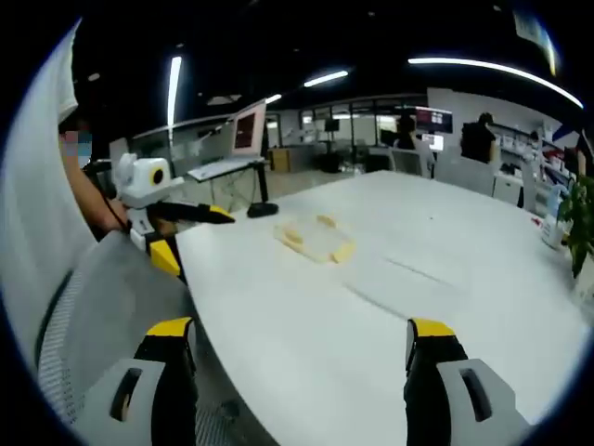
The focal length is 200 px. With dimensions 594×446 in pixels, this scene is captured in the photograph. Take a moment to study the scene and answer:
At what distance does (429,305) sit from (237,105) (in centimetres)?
619.2

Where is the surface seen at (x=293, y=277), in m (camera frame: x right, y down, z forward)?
(-0.011, 0.083, 0.327)

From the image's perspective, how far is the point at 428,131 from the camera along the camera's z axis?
96.23 inches

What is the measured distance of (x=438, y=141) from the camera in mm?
2444

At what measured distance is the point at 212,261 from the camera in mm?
386

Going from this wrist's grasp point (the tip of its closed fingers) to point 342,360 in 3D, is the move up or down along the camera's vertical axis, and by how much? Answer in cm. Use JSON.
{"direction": "down", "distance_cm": 9.4}

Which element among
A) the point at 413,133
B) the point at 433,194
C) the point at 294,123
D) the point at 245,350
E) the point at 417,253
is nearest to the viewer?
the point at 245,350

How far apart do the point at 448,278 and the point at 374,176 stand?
0.857 m

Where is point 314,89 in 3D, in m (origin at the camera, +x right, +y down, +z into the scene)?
(0.422, -4.136, 4.796)

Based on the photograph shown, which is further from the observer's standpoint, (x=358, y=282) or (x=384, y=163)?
(x=384, y=163)

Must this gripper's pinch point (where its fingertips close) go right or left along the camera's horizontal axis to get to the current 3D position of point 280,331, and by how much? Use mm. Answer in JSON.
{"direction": "left", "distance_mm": 36}

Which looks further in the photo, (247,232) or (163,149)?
(163,149)

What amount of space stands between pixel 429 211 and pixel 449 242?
19.8cm

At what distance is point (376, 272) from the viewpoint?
315 millimetres

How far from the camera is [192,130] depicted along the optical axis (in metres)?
4.544

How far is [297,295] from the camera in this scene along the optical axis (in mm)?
289

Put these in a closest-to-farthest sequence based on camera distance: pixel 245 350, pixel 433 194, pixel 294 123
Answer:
pixel 245 350 < pixel 433 194 < pixel 294 123

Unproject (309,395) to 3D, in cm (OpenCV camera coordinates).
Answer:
(1.0, 17.1, 14.8)

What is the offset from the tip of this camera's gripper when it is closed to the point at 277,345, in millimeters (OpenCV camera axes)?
(-39, 87, 82)

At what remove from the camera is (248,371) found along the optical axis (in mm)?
176

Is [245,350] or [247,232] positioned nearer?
[245,350]

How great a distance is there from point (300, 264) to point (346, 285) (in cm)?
9.9

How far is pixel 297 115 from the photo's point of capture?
523.7cm

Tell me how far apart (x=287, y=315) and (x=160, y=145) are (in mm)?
6172

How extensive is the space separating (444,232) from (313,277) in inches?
14.23

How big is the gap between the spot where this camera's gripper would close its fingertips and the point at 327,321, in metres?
0.132

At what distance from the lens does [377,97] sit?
429.9 centimetres
